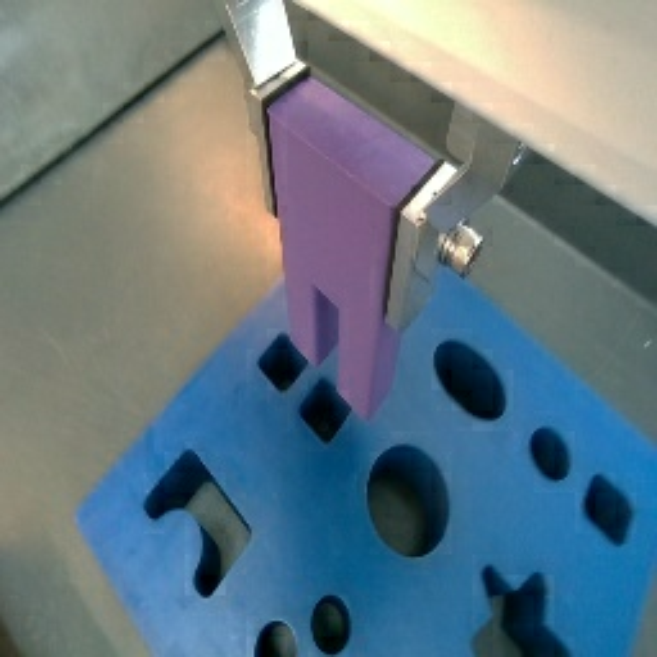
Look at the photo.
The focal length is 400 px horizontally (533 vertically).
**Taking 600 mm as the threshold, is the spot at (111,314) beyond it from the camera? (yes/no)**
no

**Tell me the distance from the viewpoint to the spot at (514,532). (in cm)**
20.2

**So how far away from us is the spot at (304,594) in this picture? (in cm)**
18.8

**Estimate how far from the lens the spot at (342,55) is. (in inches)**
16.7

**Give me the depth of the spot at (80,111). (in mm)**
369

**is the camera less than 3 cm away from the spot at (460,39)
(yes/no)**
no

